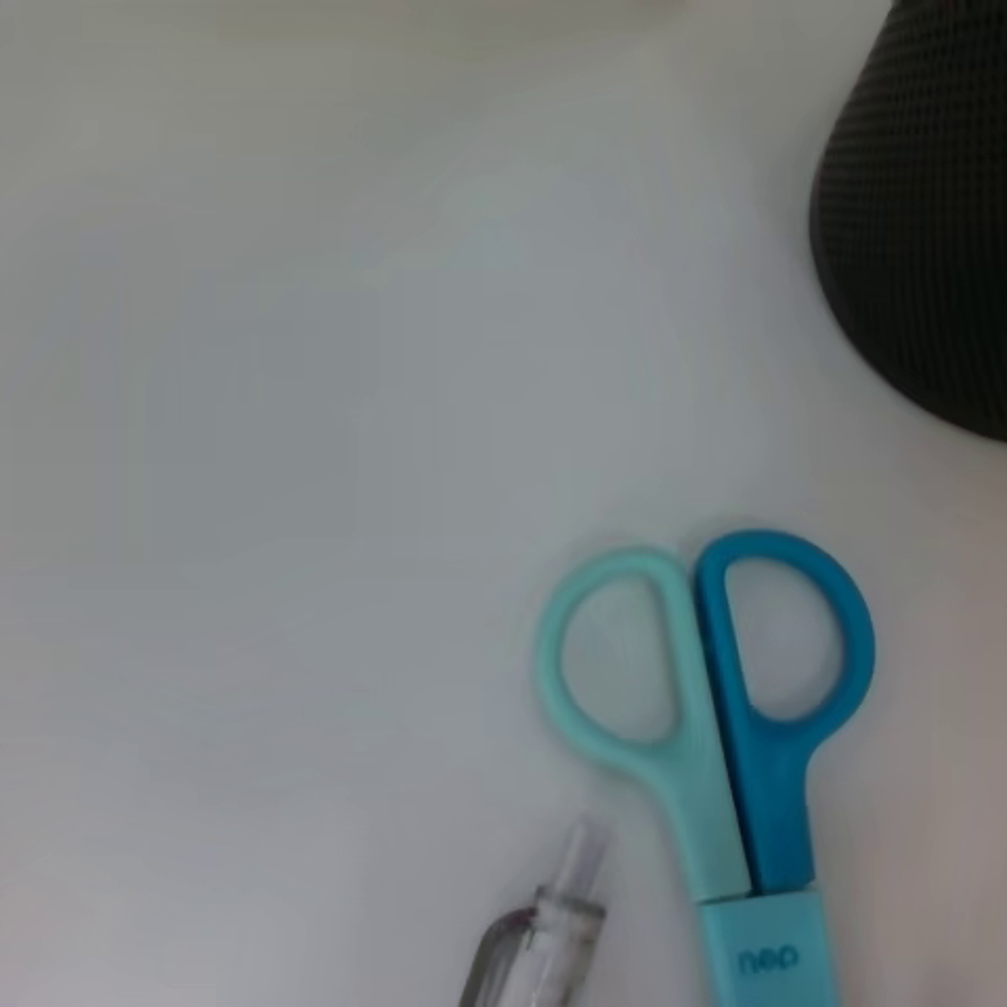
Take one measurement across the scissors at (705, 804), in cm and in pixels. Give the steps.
Physical size ≈ 6.0 cm
Edges: (705, 550), (705, 957)
Size in the image = 957 - 550 = 407 px
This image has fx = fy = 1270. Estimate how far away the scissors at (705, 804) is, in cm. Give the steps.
Depth = focal length * physical size / size in the image = 1270 * 6.0 / 407 = 18.7 cm
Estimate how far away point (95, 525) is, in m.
0.20
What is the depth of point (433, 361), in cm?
21.1
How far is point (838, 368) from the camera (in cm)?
21.1
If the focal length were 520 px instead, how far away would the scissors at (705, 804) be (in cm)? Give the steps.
Depth = focal length * physical size / size in the image = 520 * 6.0 / 407 = 7.7 cm
